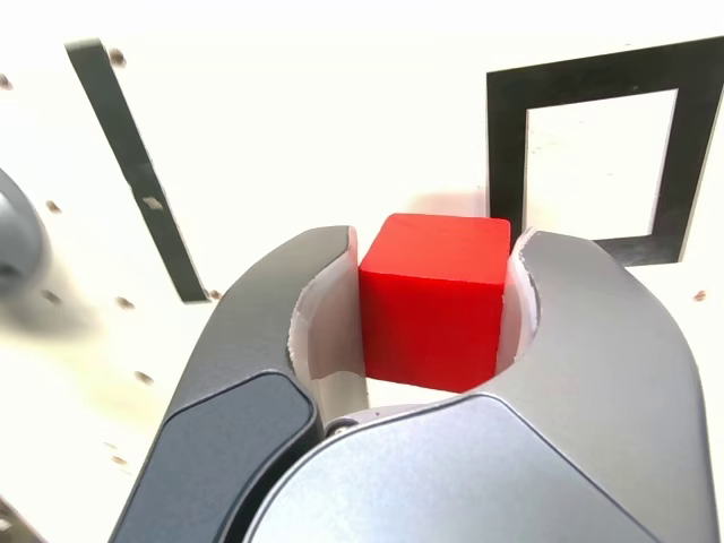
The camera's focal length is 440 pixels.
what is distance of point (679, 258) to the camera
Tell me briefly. In camera coordinates, point (679, 258) has a depth of 22.8 centimeters.
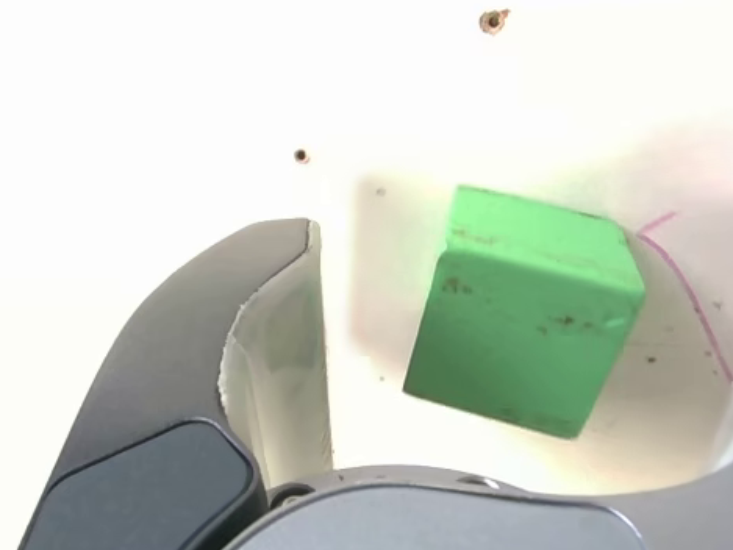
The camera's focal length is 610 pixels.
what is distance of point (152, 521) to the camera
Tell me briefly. In camera coordinates, point (152, 521) has a depth of 6.1 centimeters.
